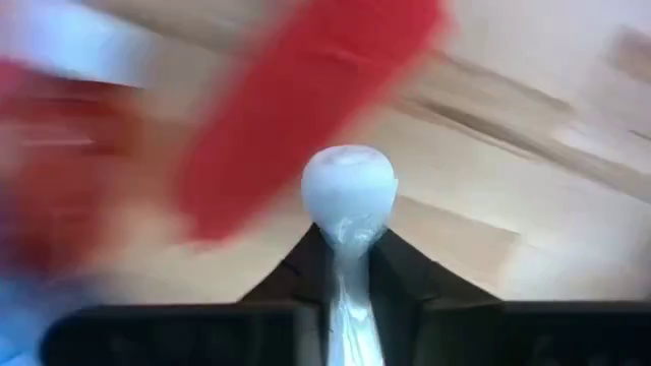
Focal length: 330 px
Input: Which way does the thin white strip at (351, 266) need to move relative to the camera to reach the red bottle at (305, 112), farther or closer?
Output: Farther
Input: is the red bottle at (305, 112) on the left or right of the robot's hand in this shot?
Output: Left
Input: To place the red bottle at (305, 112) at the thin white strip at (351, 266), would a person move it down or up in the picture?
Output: Down
